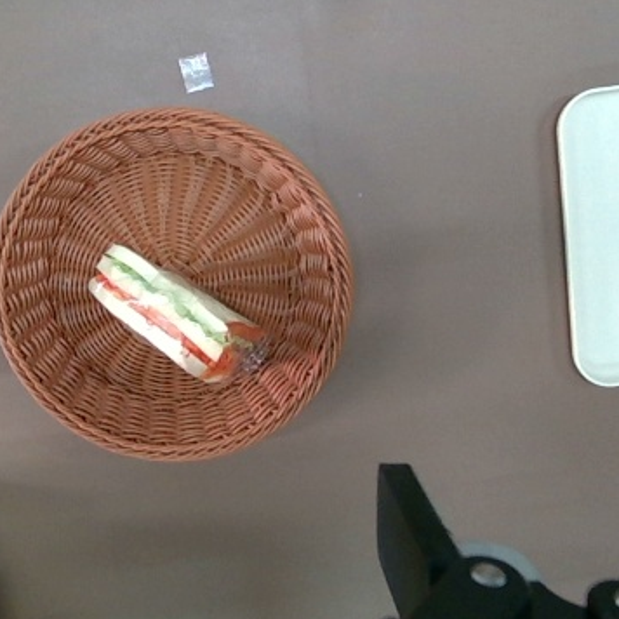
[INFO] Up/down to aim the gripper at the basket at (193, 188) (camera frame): up
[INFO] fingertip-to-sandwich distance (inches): 12.7
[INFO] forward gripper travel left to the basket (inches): 16.7
